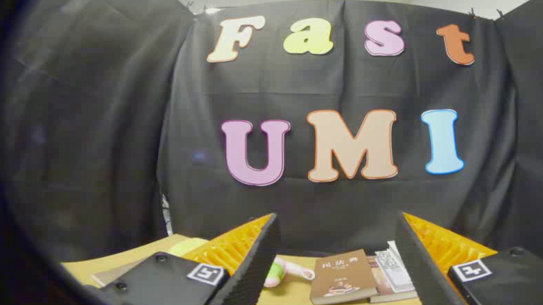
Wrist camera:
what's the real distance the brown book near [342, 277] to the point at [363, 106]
They're about 28.8 in apart.
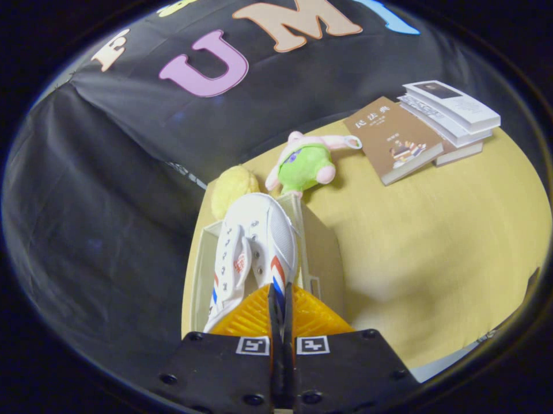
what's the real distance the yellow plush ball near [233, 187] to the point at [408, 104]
They're about 22.3 in apart.
